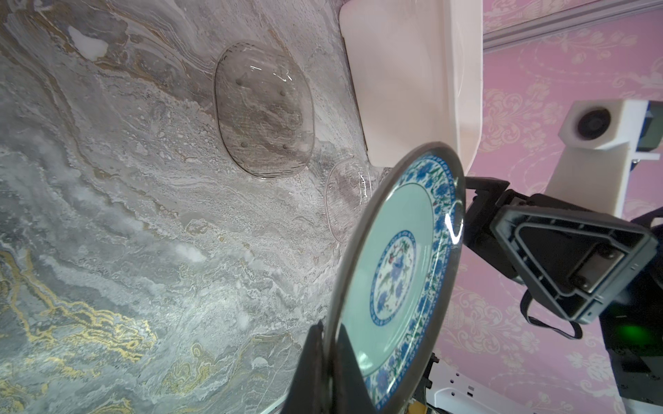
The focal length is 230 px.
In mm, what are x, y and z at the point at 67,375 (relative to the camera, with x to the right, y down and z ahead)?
(-204, 126, 181)

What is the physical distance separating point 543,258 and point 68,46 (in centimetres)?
36.4

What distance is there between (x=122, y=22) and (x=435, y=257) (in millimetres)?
305

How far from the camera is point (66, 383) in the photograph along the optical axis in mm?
181

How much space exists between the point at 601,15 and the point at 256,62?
2.549ft

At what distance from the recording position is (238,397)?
299mm

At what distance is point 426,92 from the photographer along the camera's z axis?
35.3cm

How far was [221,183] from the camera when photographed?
263mm

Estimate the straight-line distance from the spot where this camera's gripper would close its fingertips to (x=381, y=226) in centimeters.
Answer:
5.1

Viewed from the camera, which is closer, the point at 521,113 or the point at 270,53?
the point at 270,53

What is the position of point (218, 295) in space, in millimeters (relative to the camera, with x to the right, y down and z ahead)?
(-128, 100, 269)

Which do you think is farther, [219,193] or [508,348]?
[508,348]

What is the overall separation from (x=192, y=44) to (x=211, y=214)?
6.33 inches

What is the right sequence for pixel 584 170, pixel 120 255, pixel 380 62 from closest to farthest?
1. pixel 584 170
2. pixel 120 255
3. pixel 380 62

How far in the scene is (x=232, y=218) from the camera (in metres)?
0.275

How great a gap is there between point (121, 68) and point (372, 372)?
282mm

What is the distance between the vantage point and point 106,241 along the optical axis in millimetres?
193

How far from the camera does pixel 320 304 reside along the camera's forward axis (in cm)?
41.3

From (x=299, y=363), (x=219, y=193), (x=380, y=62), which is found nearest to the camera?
(x=299, y=363)

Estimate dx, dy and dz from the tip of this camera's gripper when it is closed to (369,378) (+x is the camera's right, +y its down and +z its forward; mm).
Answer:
(24, 44, 40)

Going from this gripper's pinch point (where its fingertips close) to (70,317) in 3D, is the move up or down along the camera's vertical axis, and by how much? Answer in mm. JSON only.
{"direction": "down", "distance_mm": 33}

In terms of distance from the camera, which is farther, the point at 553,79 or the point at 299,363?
the point at 553,79

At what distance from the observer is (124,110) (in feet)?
0.637

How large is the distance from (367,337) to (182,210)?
0.210 m

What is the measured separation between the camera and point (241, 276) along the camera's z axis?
0.951 ft

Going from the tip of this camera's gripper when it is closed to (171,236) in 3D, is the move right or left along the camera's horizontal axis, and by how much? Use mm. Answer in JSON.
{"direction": "left", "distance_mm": 154}

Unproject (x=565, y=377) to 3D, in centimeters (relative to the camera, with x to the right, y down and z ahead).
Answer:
(58.0, 40.1, 56.9)
